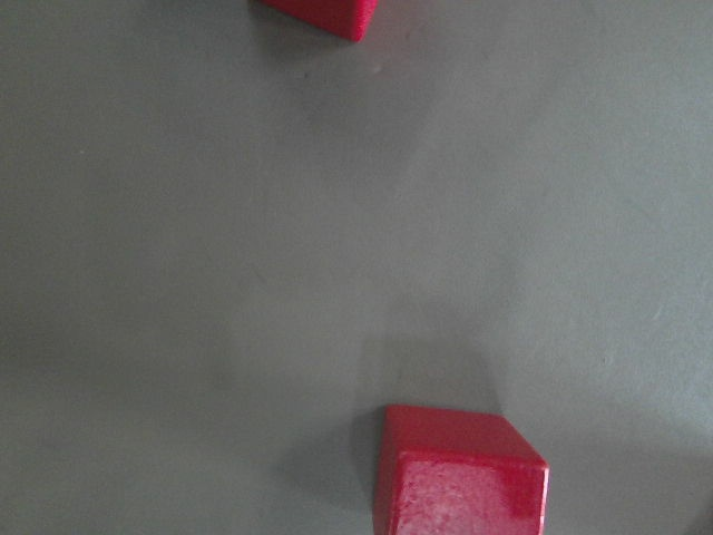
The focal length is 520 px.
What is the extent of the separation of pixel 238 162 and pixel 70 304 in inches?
3.47

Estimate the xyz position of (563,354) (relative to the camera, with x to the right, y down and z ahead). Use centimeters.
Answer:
(8.5, 3.5, 21.3)

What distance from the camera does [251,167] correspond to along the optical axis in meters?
0.21

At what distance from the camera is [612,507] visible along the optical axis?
216mm

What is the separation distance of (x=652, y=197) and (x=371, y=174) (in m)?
0.12

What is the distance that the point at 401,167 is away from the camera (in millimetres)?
209

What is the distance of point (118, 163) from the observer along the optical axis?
0.21 metres

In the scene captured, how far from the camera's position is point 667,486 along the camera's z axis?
216 millimetres

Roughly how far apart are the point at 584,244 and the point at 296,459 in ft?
0.48

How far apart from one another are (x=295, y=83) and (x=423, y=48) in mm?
53

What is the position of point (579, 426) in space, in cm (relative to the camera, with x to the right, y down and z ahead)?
(9.2, 6.4, 21.4)

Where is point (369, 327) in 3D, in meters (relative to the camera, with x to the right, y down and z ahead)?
(0.005, 0.023, 0.211)

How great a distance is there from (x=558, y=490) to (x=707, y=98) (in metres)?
0.17

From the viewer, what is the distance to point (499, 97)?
0.21 meters

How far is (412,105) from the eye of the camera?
209 millimetres

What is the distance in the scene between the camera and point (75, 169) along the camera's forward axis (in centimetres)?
20.6

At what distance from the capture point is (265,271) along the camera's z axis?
209mm

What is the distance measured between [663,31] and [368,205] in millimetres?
140
